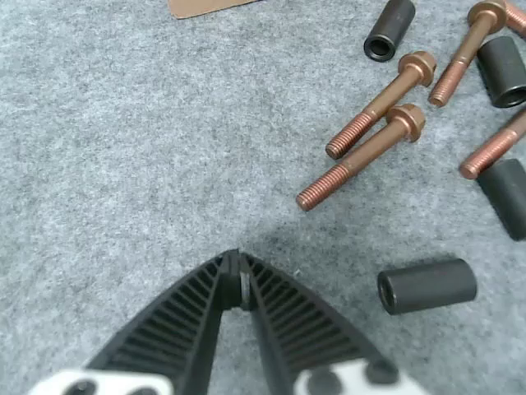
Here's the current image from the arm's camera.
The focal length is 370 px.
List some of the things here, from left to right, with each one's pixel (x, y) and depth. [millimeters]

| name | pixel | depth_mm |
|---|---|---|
| black cylindrical sleeve | [381, 44] | 211 |
| copper flange bolt | [408, 121] | 180 |
| copper flange bolt | [418, 67] | 194 |
| black cylindrical sleeve | [420, 287] | 146 |
| copper flange bolt | [485, 18] | 208 |
| copper flange bolt | [499, 144] | 179 |
| black cylindrical sleeve | [502, 68] | 190 |
| copper flange bolt | [516, 20] | 212 |

